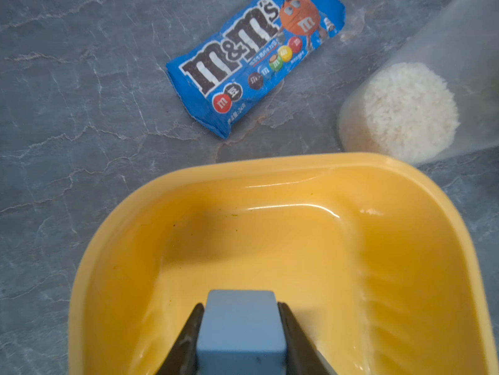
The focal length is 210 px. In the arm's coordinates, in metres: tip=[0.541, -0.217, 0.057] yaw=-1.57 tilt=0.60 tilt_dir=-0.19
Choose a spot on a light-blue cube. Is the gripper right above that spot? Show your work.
Light-blue cube: at (240, 328)
Going straight down, the gripper lands at: (240, 307)
Gap right in the image ≈ -0.003 m
Gap up in the image ≈ 0.002 m
Image right, in the arm's axes = (cos(yaw), sin(yaw)) = (cos(-1.57), sin(-1.57)) = (0.001, -1.000)
Image up, in the arm's axes = (-sin(yaw), cos(yaw)) = (1.000, 0.001)
Move = gap right * image right + gap up * image up = -0.003 * (0.001, -1.000) + 0.002 * (1.000, 0.001) = (0.002, 0.003) m
New position = tip + move = (0.541, -0.217) + (0.002, 0.003) = (0.543, -0.214) m
Length of the move = sqrt(0.002^2 + 0.003^2) = 0.004 m
Lined up (within 0.02 m)? 0.004 < 0.02, so yes
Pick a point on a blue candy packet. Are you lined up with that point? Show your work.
Blue candy packet: at (254, 65)
Going straight down, the gripper lands at: (240, 307)
Gap right in the image ≈ 0.014 m
Gap up in the image ≈ 0.136 m
Image right, in the arm's axes = (cos(yaw), sin(yaw)) = (cos(-1.57), sin(-1.57)) = (0.001, -1.000)
Image up, in the arm's axes = (-sin(yaw), cos(yaw)) = (1.000, 0.001)
Move = gap right * image right + gap up * image up = 0.014 * (0.001, -1.000) + 0.136 * (1.000, 0.001) = (0.136, -0.014) m
New position = tip + move = (0.541, -0.217) + (0.136, -0.014) = (0.677, -0.231) m
Length of the move = sqrt(0.136^2 + (-0.014)^2) = 0.137 m
Lined up (within 0.02 m)? 0.137 >= 0.02, so no
